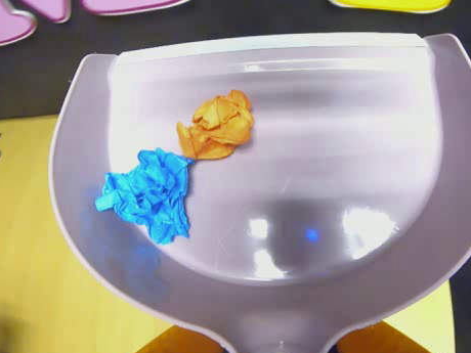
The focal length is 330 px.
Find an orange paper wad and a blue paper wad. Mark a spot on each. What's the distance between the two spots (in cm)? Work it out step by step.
Orange paper wad: pixel (217, 125), depth ≈ 14.8 cm
Blue paper wad: pixel (150, 194), depth ≈ 14.3 cm
Gap across the image ≈ 4.8 cm
Depth gap = 14.8 − 14.3 = 0.5 cm
Straight-line distance = √(gap across the image² + depth gap²) = √(4.8² + 0.5²) = 4.8 cm
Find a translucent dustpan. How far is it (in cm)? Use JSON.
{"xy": [328, 189], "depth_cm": 14.2}
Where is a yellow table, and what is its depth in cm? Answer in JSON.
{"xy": [20, 270], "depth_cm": 43.4}
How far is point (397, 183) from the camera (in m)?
0.140
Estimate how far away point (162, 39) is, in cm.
40.3
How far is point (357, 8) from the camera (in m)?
0.337
